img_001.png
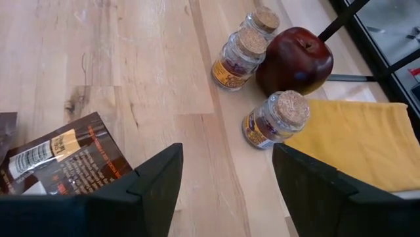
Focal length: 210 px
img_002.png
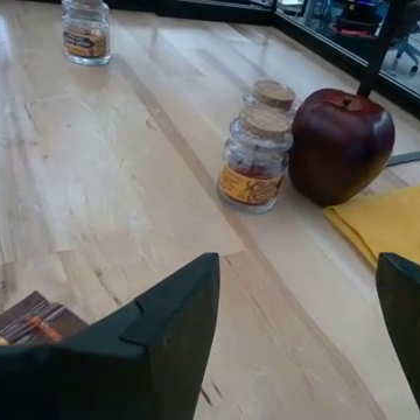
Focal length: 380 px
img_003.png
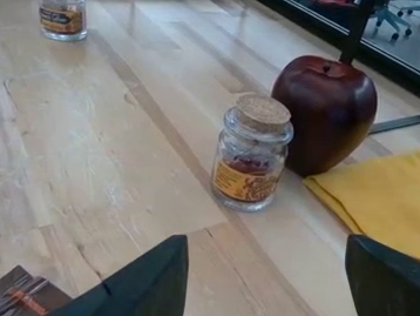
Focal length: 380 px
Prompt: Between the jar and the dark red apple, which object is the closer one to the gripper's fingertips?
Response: the jar

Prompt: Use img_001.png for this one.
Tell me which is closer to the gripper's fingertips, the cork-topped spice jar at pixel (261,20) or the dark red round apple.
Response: the dark red round apple

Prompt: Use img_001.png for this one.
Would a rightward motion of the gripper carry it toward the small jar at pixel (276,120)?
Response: yes

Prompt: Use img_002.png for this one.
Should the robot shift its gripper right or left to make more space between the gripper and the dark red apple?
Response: left

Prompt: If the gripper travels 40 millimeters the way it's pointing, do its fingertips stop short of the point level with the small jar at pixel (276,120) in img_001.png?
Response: yes

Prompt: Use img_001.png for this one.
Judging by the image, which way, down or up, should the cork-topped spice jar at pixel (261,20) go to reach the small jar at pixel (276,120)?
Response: down

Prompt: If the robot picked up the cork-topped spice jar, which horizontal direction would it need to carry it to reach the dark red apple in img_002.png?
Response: right

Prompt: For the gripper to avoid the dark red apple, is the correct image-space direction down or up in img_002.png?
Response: down

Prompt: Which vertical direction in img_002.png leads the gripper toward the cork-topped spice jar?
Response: up

